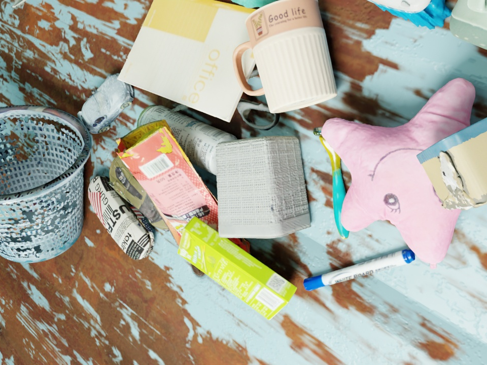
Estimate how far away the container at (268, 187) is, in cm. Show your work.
Opposite edges: (264, 136), (263, 238)
Physical size: about 12.4 cm
Size in the image = sqrt((264 - 263)^2 + (238 - 136)^2) = 102 px
Focal length: about 470 px
Depth = focal length * physical size / size in the image = 470 * 12.4 / 102 = 57.1 cm
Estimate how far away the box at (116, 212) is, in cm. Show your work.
Opposite edges: (89, 183), (151, 251)
Physical size: about 15.0 cm
Size in the image = sqrt((151 - 89)^2 + (251 - 183)^2) = 92 px
Depth = focal length * physical size / size in the image = 470 * 15.0 / 92 = 76.6 cm
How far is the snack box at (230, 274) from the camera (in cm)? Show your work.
Opposite edges: (182, 233), (285, 305)
Physical size: about 16.2 cm
Size in the image = sqrt((285 - 182)^2 + (305 - 233)^2) = 126 px
Depth = focal length * physical size / size in the image = 470 * 16.2 / 126 = 60.4 cm
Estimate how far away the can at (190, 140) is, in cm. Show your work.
Opposite edges: (137, 119), (216, 165)
Physical size: about 12.6 cm
Size in the image = sqrt((216 - 137)^2 + (165 - 119)^2) = 91 px
Depth = focal length * physical size / size in the image = 470 * 12.6 / 91 = 65.1 cm
